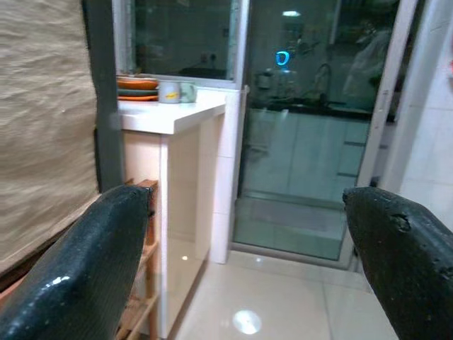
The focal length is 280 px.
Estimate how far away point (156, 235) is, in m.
0.767
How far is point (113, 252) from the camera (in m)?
0.069
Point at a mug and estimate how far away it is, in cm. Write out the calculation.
Pixel: (168, 88)
Endpoints: (158, 92), (180, 92)
Span in pixels = 180 - 158 = 22 px
Real span ~ 7.4 cm
Distance = focal length * real span / span in pixels = 280 * 7.4 / 22 = 94.2 cm
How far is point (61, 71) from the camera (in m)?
0.403
